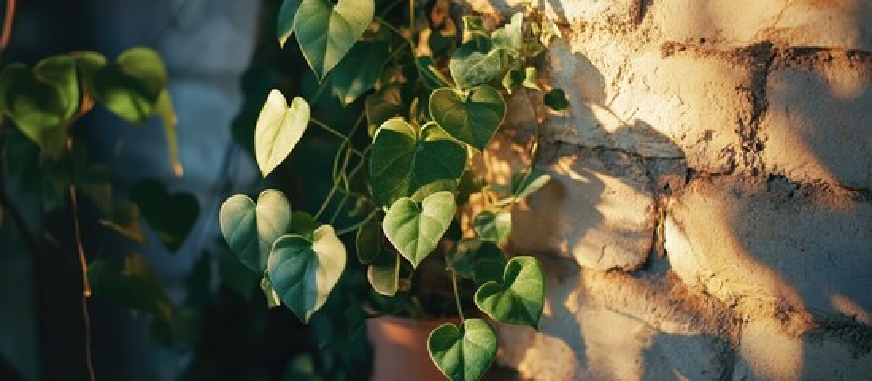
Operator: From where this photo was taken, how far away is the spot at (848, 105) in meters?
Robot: Roughly 1.16 meters.
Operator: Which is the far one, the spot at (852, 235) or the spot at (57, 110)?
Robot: The spot at (57, 110).
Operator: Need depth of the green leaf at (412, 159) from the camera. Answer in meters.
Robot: Roughly 1.25 meters.
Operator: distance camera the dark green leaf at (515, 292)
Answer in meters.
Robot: Roughly 1.25 meters.
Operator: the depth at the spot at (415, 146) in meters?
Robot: Roughly 1.26 meters.
